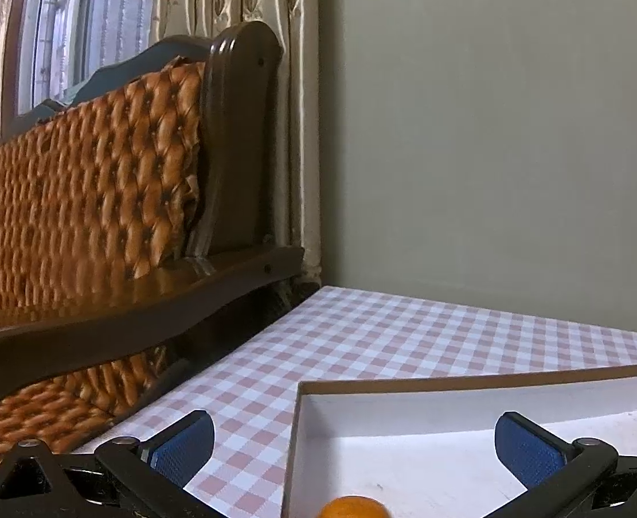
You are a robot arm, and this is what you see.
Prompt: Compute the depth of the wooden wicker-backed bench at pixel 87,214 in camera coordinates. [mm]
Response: About 628mm.

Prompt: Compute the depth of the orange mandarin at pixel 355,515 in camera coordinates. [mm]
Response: About 173mm.

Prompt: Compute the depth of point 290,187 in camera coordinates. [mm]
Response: About 640mm.

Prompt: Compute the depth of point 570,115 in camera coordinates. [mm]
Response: About 471mm.

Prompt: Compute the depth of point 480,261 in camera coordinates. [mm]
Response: About 571mm.

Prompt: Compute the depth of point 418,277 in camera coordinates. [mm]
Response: About 623mm.

